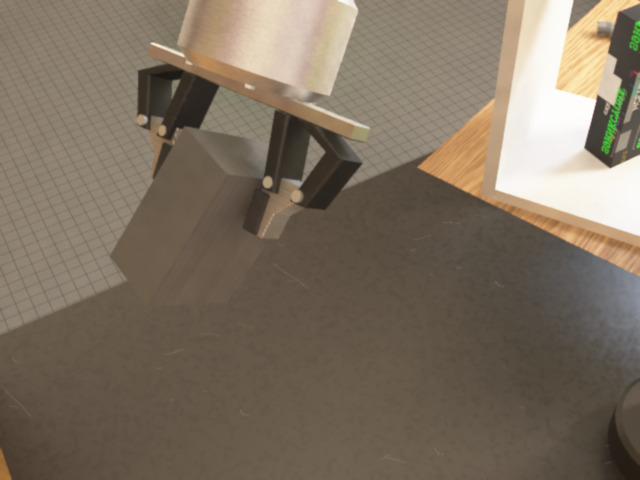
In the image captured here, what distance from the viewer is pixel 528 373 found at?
2.272ft

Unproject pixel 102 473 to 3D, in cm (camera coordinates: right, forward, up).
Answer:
(-16.9, 64.3, -18.1)

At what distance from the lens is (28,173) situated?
6.401 ft

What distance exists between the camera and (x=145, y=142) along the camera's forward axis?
2015 millimetres

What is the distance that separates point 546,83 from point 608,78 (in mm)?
96

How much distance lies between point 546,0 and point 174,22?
1803 millimetres

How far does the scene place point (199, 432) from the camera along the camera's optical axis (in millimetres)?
665

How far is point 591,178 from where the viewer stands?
0.834 metres

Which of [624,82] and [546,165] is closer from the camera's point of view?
[624,82]

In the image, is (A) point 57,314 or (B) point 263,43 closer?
(B) point 263,43

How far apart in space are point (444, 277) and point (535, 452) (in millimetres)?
189

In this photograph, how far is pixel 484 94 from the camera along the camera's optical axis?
6.885 ft

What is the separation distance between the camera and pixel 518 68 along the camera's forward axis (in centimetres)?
73.8

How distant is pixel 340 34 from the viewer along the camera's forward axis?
0.313 m

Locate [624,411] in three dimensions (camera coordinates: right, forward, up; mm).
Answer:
(229, 624, -129)

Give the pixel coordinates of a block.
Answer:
[195, 221]

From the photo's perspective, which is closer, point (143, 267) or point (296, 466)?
point (143, 267)

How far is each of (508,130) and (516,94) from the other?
0.123 ft
